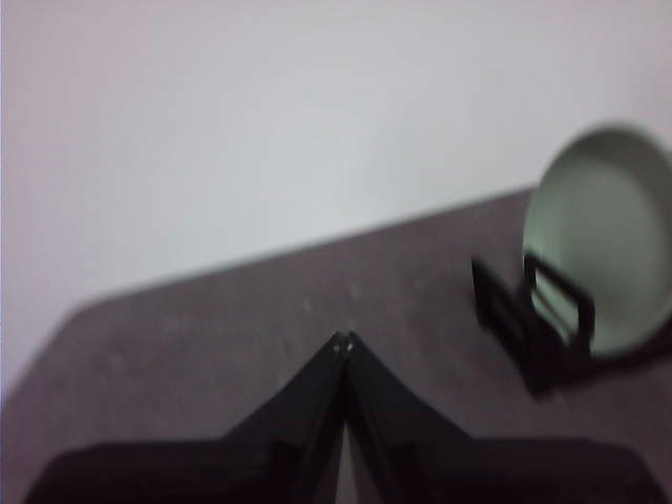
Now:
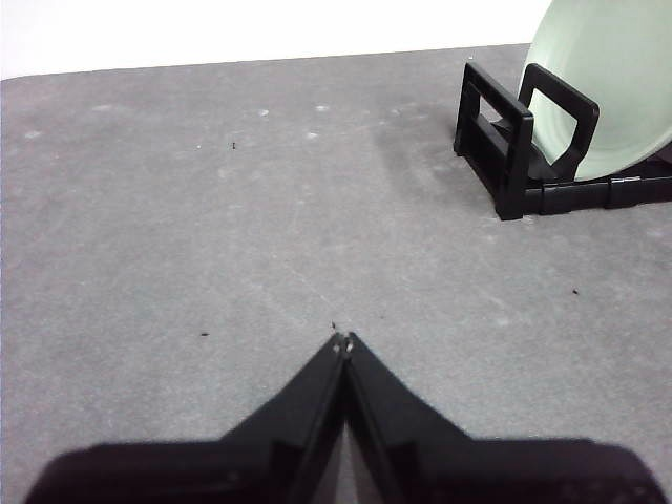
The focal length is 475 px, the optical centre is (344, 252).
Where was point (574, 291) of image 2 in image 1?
hidden
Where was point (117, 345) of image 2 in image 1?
out of view
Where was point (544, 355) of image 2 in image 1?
out of view
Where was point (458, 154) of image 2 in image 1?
[482, 329]
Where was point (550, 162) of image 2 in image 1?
[565, 337]
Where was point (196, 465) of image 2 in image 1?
on the gripper
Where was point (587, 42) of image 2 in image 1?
[572, 224]
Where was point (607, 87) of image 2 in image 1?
[599, 264]
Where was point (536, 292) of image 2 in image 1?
hidden
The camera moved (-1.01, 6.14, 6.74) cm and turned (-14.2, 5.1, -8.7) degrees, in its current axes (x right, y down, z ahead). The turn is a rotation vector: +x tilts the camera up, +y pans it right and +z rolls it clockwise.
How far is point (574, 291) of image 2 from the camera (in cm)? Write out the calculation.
In image 1: hidden, so can't triangulate
Estimated depth ≈ 28.1 cm
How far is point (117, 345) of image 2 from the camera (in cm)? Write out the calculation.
In image 1: out of view, so can't triangulate
Estimated depth ≈ 25.7 cm
